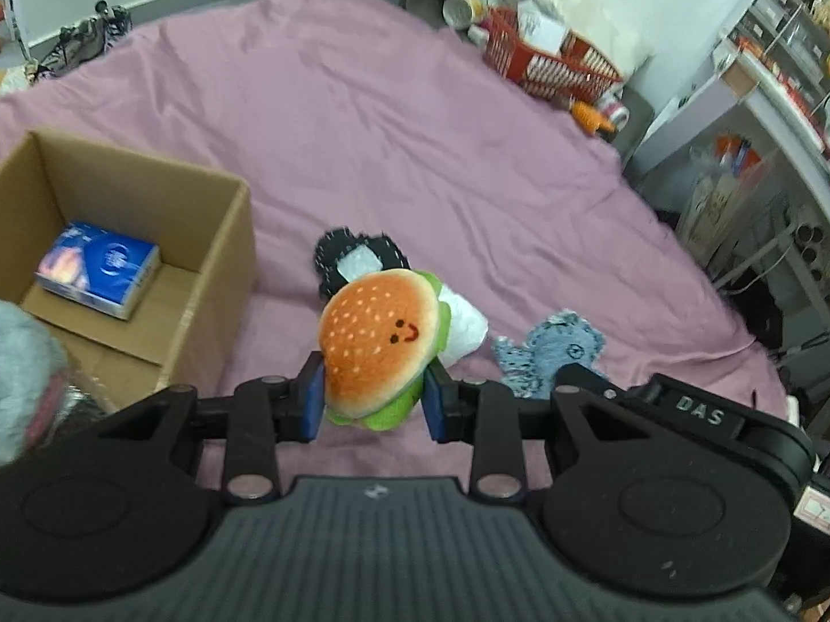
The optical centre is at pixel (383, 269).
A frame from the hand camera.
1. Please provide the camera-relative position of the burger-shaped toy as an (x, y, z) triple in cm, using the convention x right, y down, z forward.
(0.3, 1.9, 12.5)
